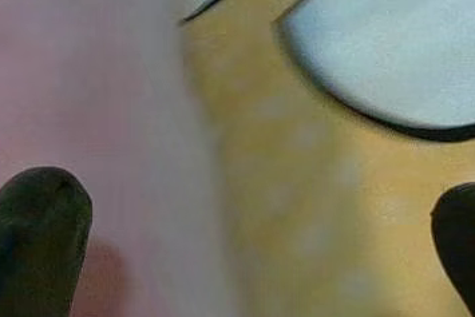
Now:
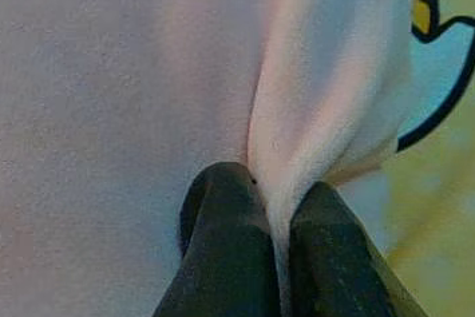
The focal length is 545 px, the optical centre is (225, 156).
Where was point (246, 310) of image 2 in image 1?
on the gripper
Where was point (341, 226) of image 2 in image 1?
on the gripper
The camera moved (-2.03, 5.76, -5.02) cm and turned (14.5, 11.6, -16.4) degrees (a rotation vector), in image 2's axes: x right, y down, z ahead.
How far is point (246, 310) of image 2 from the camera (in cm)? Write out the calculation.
Same point in image 1: it moves with the camera, so can't triangulate
Depth ≈ 6.2 cm
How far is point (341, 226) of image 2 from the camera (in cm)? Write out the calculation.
Same point in image 1: it moves with the camera, so can't triangulate
Depth ≈ 7.3 cm
